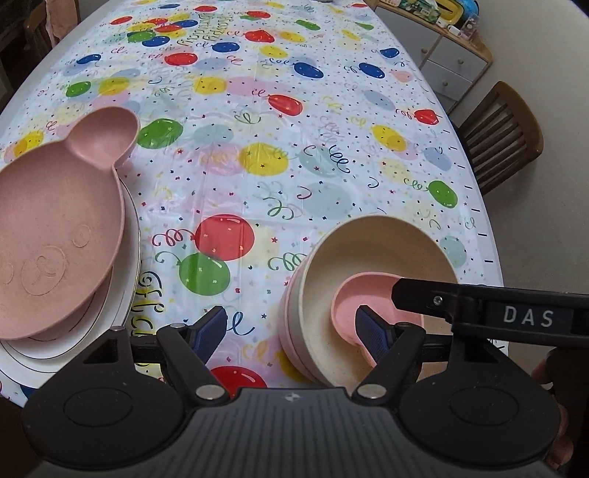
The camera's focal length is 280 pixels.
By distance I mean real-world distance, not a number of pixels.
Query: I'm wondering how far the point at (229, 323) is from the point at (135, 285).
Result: Roughly 7.8 centimeters in a straight line.
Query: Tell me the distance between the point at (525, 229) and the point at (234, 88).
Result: approx 102.4 centimeters
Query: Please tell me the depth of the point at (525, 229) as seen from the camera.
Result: Approximately 73.0 centimeters.
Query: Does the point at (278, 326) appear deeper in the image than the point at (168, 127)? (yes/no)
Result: no
